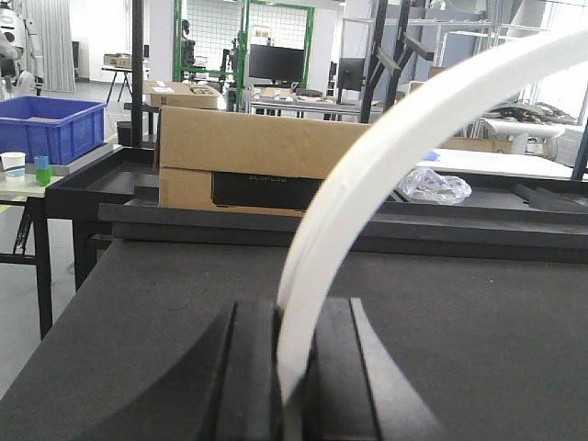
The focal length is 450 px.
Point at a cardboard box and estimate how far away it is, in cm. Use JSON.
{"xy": [242, 163], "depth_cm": 96.3}
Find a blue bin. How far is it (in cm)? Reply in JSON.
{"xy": [60, 129], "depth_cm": 142.5}
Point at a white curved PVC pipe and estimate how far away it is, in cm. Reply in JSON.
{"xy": [425, 118], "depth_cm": 7.8}
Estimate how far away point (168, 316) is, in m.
0.722
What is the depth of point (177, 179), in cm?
95.8
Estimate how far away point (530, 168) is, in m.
2.335
